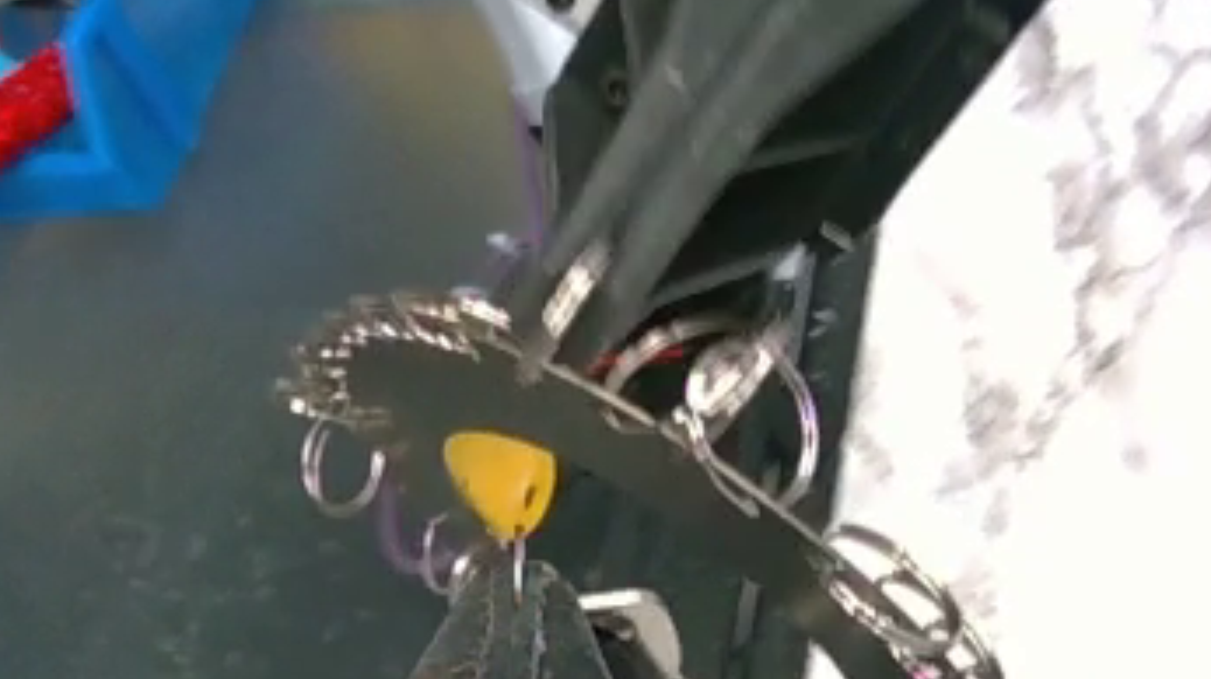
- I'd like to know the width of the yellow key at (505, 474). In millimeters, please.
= 14
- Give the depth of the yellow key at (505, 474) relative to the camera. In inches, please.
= 7.3
